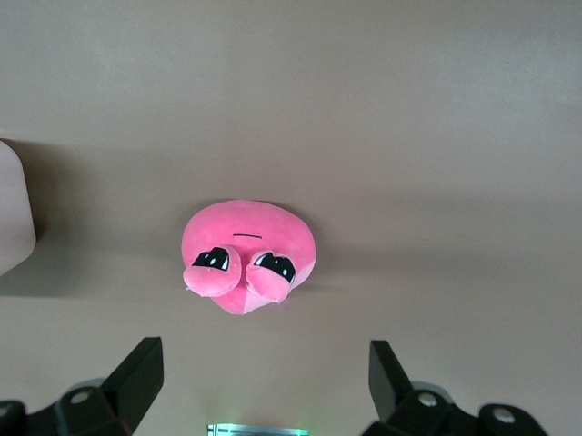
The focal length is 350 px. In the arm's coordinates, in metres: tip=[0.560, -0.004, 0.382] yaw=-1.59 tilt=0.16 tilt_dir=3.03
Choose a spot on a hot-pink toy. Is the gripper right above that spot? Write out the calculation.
Hot-pink toy: at (247, 250)
Where the gripper would land: (287, 190)
Gap right in the image ≈ -0.043 m
Gap up in the image ≈ -0.041 m
Image right, in the arm's axes = (cos(yaw), sin(yaw)) = (cos(-1.59), sin(-1.59)) = (-0.019, -1.000)
Image up, in the arm's axes = (-sin(yaw), cos(yaw)) = (1.000, -0.019)
Move = gap right * image right + gap up * image up = -0.043 * (-0.019, -1.000) + (-0.041) * (1.000, -0.019) = (-0.040, 0.044) m
Goal = tip + move = (0.560, -0.004) + (-0.040, 0.044) = (0.520, 0.040) m
Distance to move = sqrt((-0.040)^2 + 0.044^2) = 0.059 m
Lined up (within 0.02 m)? 0.059 >= 0.02, so no
